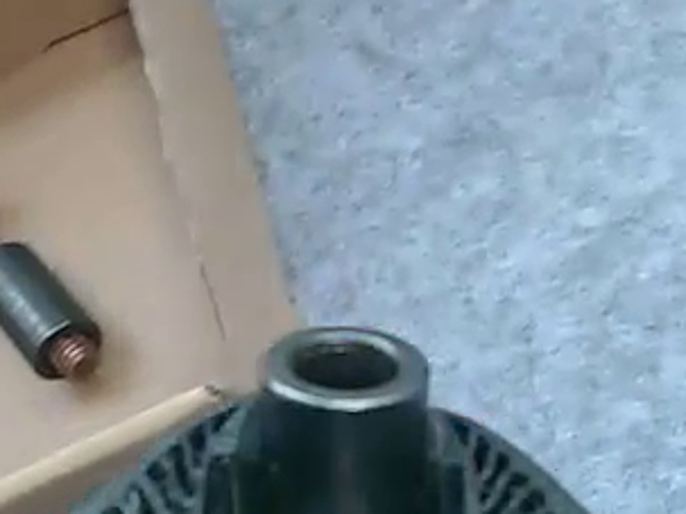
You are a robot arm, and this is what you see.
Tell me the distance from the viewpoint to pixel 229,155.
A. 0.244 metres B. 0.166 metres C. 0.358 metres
A
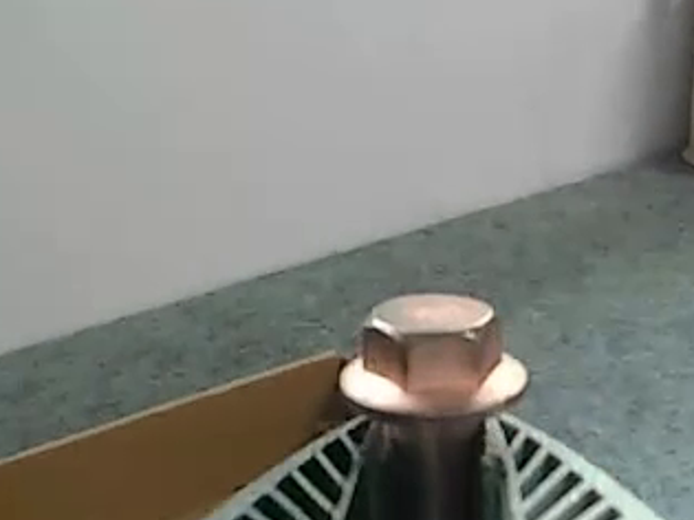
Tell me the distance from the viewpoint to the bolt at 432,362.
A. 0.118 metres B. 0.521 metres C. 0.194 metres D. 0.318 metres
A
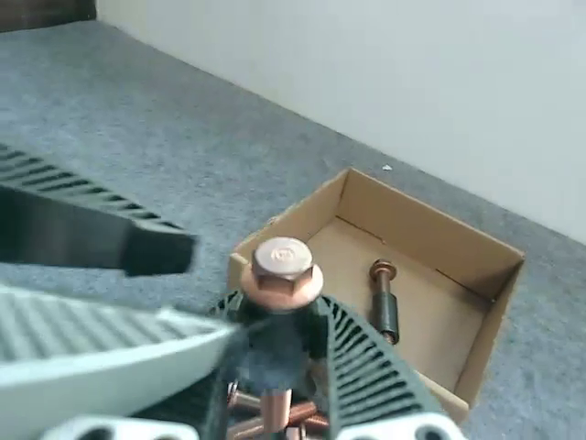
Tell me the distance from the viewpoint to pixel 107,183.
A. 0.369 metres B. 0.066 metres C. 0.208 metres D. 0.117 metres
A
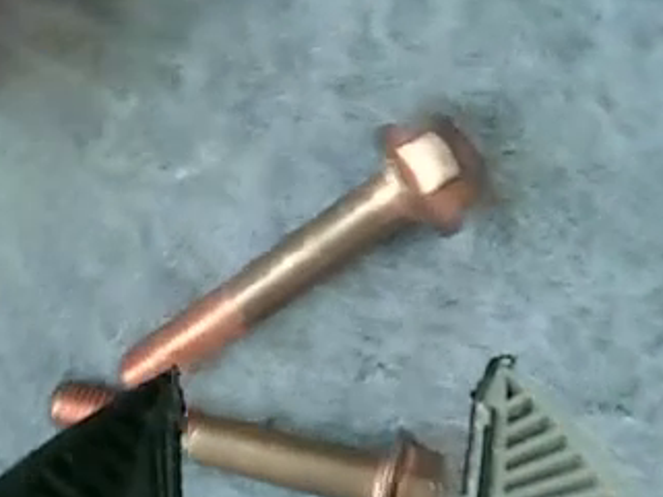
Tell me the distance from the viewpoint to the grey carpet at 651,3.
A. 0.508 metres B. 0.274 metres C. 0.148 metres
C
